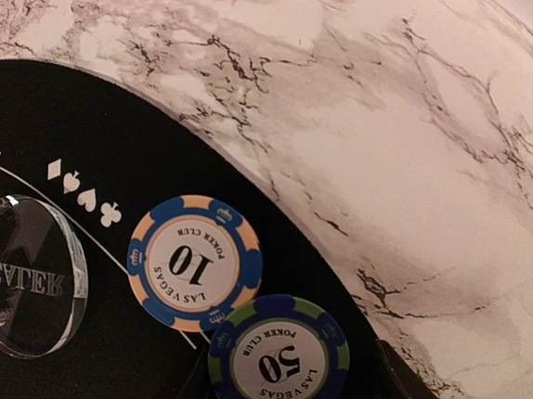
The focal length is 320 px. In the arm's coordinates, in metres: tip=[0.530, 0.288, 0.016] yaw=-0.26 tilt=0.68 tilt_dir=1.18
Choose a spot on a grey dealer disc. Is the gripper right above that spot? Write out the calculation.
Grey dealer disc: at (44, 284)
Spot straight below the gripper: (292, 361)
Gap right in the image ≈ -0.086 m
Gap up in the image ≈ 0.021 m
Image right, in the arm's axes = (cos(yaw), sin(yaw)) = (cos(-0.26), sin(-0.26)) = (0.966, -0.257)
Image up, in the arm's axes = (-sin(yaw), cos(yaw)) = (0.257, 0.966)
Move = gap right × image right + gap up × image up = -0.086 × (0.966, -0.257) + 0.021 × (0.257, 0.966) = (-0.078, 0.042) m
New position = tip + move = (0.530, 0.288) + (-0.078, 0.042) = (0.452, 0.330) m
Distance to move = √((-0.078)² + 0.042²) = 0.089 m
Lined up (within 0.02 m)? 0.089 ≥ 0.02, so no
